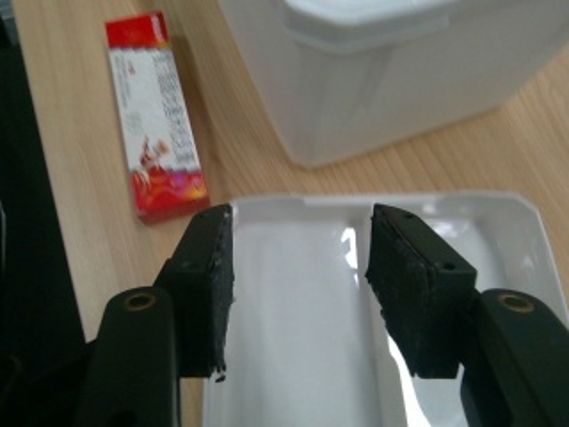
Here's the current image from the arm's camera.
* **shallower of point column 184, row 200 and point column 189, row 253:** point column 189, row 253
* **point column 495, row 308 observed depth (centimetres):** 6.7
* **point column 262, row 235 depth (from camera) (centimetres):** 23.0
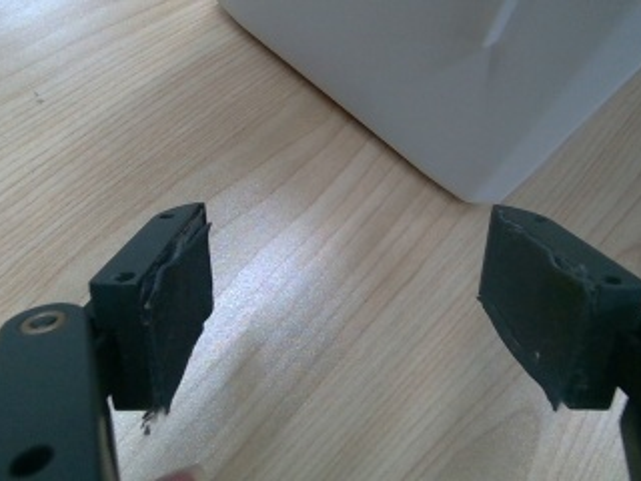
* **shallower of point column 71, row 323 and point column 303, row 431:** point column 71, row 323
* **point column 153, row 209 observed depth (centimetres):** 15.6
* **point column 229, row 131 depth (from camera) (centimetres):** 17.2
